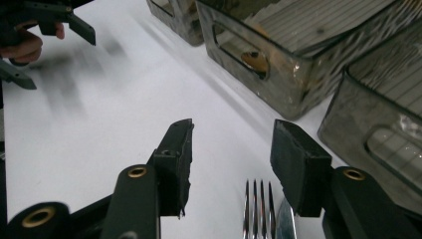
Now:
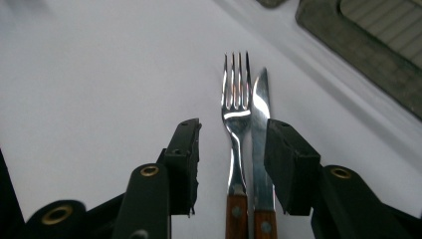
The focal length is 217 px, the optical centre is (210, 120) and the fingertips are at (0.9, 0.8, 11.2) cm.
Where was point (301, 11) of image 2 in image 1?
[323, 128]
